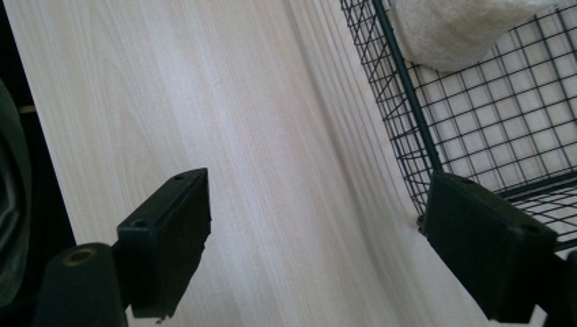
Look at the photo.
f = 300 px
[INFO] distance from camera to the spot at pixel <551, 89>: 17.9cm.
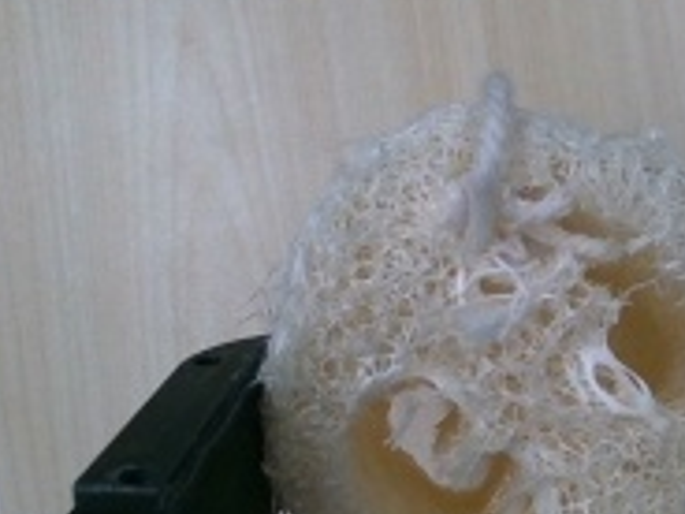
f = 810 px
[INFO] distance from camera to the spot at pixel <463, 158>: 7.4cm.
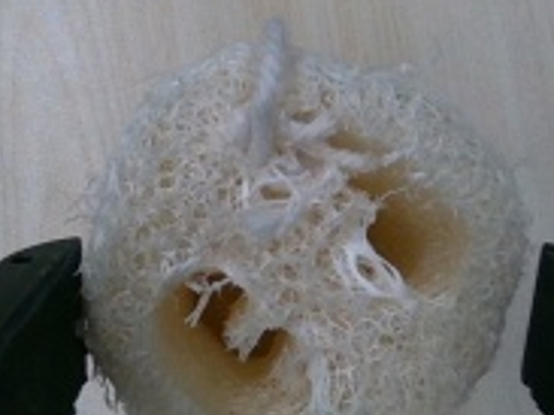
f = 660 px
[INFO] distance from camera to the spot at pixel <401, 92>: 7.8cm.
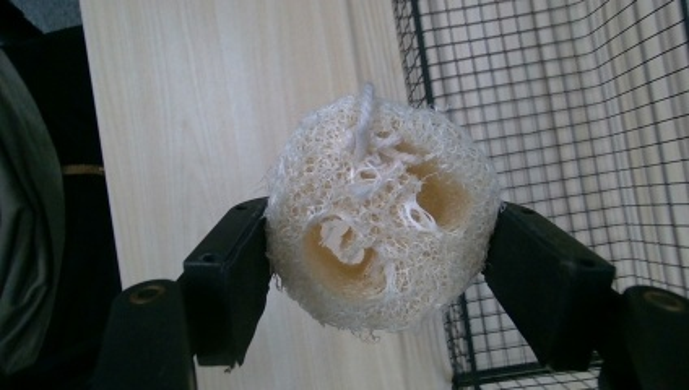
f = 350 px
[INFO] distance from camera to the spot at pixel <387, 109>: 7.5cm.
